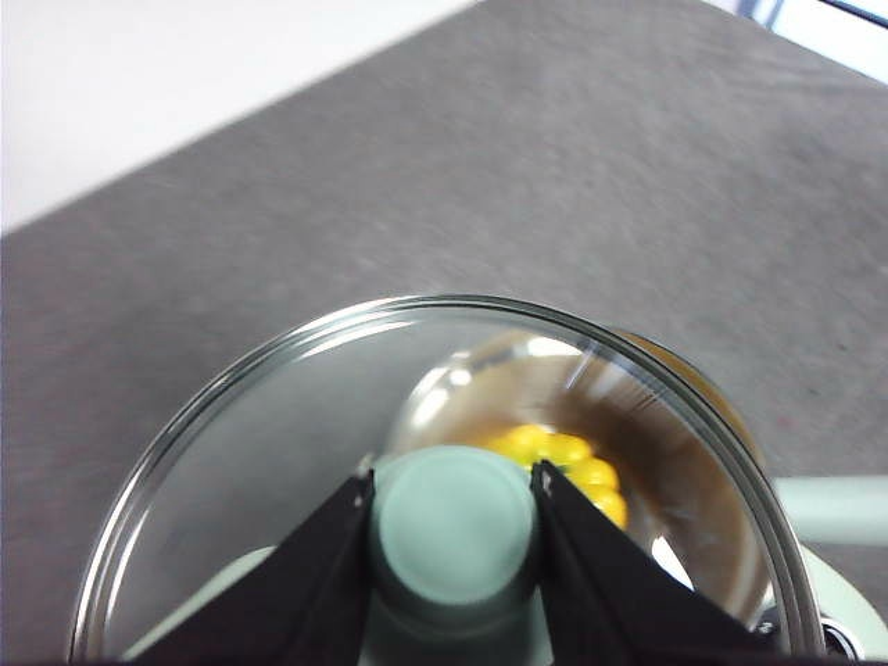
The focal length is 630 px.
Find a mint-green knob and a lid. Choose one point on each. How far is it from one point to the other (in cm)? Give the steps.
Mint-green knob: at (454, 509), depth ≈ 10.3 cm
Lid: at (522, 382), depth ≈ 17.1 cm
Difference in the image plane ≈ 2.4 cm
Depth difference = 17.1 - 10.3 = 6.8 cm
Total distance = √(difference in the image plane² + depth difference²) = √(2.4² + 6.8²) = 7.2 cm
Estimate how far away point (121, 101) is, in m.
0.51
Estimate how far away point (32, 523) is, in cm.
37.0
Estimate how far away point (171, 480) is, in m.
0.15
